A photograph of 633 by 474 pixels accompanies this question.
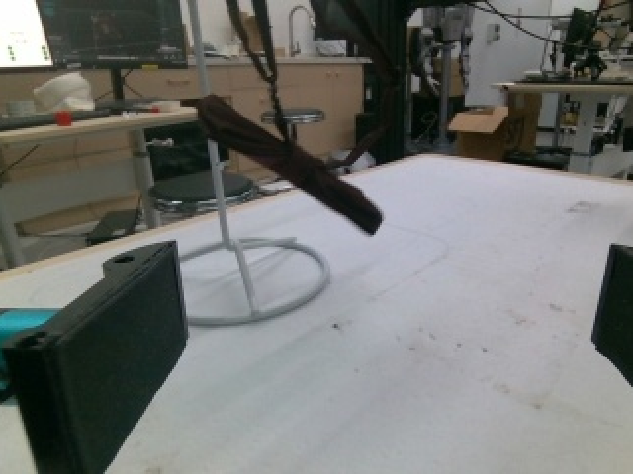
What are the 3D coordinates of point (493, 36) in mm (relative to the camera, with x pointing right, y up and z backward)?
(1742, 1977, -4088)

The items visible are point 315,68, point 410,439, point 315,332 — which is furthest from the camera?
point 315,68

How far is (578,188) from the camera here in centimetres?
52.8

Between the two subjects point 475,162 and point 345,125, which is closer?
point 475,162

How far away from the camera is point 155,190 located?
4.336 ft

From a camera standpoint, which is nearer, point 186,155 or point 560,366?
point 560,366

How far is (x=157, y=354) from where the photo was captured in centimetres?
7.8

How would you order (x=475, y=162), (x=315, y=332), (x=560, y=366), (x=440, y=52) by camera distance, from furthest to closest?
1. (x=440, y=52)
2. (x=475, y=162)
3. (x=315, y=332)
4. (x=560, y=366)

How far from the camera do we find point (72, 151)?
1.876 meters

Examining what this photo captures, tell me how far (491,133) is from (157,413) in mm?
2299

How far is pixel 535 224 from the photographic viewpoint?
41.7 cm

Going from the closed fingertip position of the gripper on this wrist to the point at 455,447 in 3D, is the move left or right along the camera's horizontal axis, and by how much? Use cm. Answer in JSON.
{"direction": "right", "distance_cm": 4.2}

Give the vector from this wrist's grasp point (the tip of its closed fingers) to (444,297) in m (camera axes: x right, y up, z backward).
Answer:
(0.072, -0.035, -0.182)

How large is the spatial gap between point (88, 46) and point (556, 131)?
3.716 m

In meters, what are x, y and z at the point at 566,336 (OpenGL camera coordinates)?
(0.150, -0.060, -0.246)

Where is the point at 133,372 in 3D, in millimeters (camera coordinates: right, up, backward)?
(-29, -22, -71)

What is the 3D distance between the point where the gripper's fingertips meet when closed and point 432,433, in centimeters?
11.5

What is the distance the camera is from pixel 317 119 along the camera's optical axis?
2.080 m

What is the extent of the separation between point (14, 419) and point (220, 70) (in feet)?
9.318

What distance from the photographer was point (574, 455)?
0.562 ft

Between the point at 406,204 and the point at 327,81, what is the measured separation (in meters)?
3.116

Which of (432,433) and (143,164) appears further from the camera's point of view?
(143,164)

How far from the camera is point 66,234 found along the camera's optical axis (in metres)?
2.308

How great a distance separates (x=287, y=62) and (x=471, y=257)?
9.940 feet

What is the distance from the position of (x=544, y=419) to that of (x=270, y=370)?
0.138m

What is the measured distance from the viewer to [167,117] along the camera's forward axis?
1543 millimetres

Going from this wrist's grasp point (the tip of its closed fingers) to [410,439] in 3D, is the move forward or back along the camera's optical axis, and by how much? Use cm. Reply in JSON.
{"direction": "forward", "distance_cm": 7.3}
